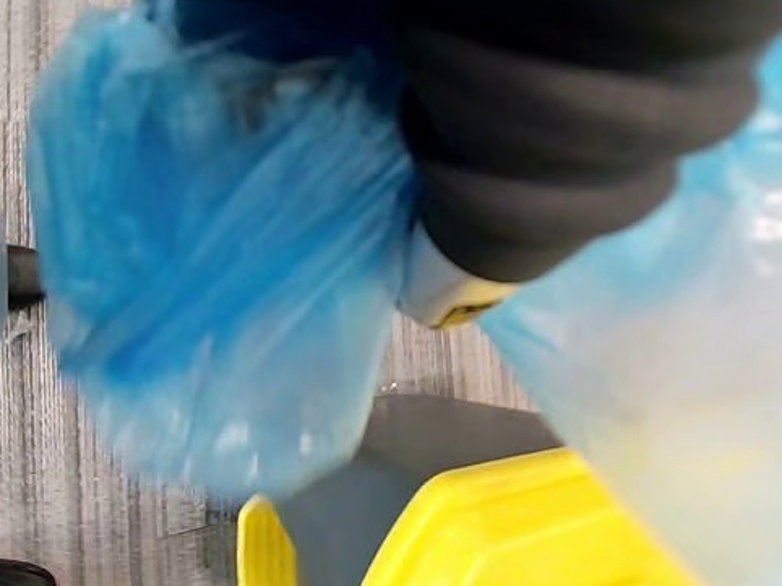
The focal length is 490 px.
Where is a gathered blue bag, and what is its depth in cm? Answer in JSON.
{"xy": [223, 174], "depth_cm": 9.2}
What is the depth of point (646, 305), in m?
0.14
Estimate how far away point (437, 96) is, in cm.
6.4
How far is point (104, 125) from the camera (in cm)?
8.9
